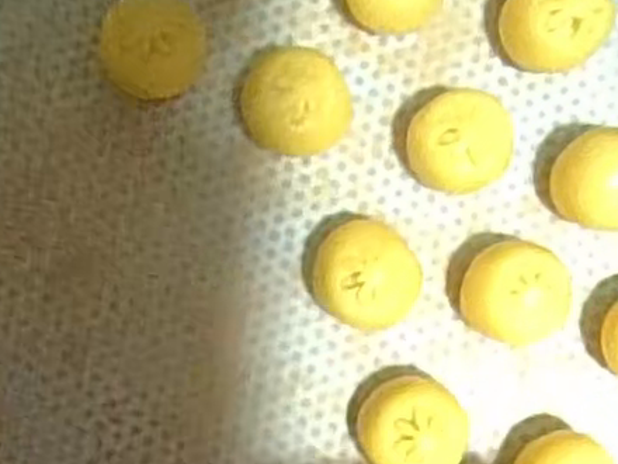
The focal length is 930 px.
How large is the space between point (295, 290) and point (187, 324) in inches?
1.26

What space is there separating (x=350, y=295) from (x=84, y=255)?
0.249ft

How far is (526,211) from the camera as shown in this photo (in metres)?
0.27

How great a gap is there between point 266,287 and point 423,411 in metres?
0.06

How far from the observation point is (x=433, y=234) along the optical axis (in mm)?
270

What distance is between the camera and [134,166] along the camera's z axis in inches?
10.33

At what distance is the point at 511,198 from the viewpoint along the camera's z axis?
10.81 inches

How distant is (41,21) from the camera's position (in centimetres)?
26.5

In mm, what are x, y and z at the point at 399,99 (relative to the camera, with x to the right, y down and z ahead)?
(26, -38, 274)

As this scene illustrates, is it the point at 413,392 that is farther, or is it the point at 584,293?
the point at 584,293

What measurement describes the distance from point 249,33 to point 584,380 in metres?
0.14

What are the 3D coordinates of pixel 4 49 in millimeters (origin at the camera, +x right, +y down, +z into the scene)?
(-86, -51, 263)

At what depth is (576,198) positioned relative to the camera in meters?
0.26

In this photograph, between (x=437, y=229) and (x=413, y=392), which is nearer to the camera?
(x=413, y=392)

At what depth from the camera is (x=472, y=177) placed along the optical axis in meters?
0.26

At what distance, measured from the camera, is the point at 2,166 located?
258 millimetres

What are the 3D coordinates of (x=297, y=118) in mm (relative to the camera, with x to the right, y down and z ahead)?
(-3, -29, 246)

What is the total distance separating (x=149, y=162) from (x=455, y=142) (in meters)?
0.09

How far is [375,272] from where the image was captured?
24.3cm

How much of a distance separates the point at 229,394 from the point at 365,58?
104 millimetres
